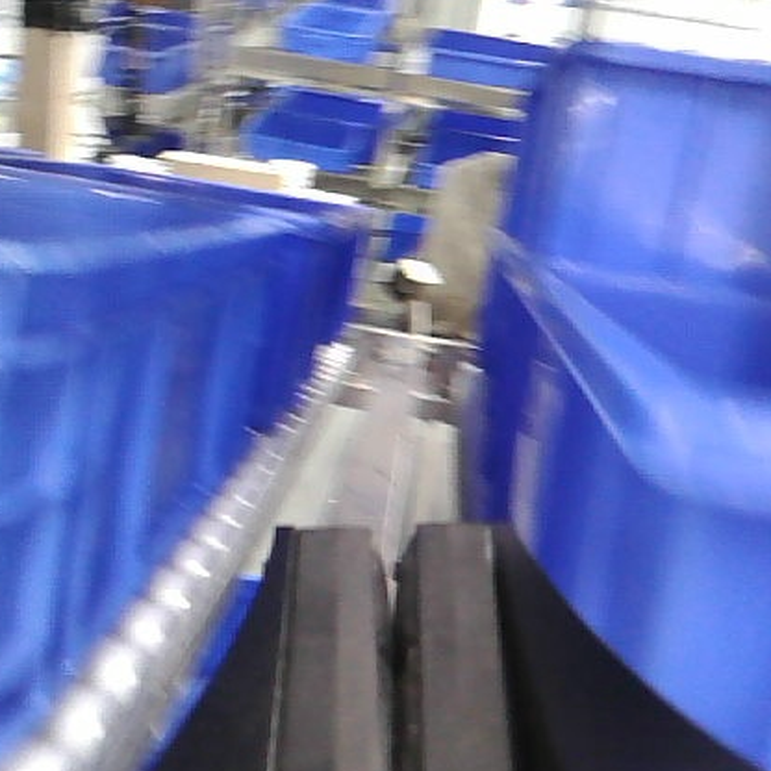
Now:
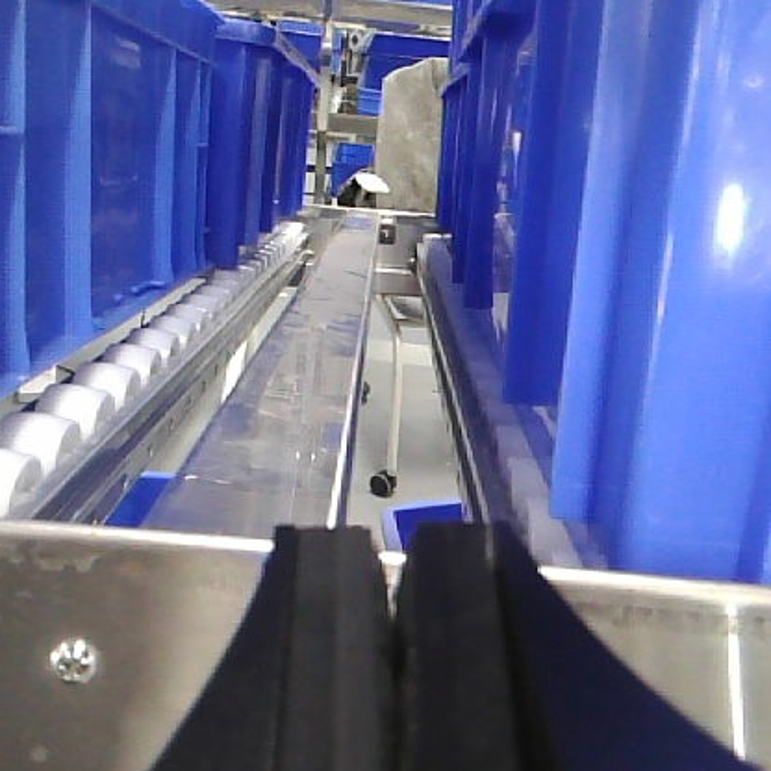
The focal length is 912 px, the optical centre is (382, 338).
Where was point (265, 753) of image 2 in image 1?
on the gripper
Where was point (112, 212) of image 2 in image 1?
[167, 453]
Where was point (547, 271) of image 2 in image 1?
hidden
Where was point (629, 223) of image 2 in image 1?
hidden
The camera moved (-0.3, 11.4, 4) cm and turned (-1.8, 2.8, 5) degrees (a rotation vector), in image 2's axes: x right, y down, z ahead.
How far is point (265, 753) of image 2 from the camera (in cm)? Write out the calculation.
Same point in image 1: it moves with the camera, so can't triangulate
Depth by eye: about 7.2 cm
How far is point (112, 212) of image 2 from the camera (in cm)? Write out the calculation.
Same point in image 1: (167, 453)
Lens distortion: small
Without the rotation = (167, 453) rotated by (1.8, -2.8, -5) degrees = (130, 446)
Disparity in y = 446 - 212 = 234 px
Pixels from centre = 446 - 338 = 108 px
Depth = (focal length * move down - pixels from centre * move ahead) / disparity = (912 * 11.4 - 108 * 4) / 234 = (10396.8 - 432) / 234 = 9964.8 / 234 = 42.6 cm
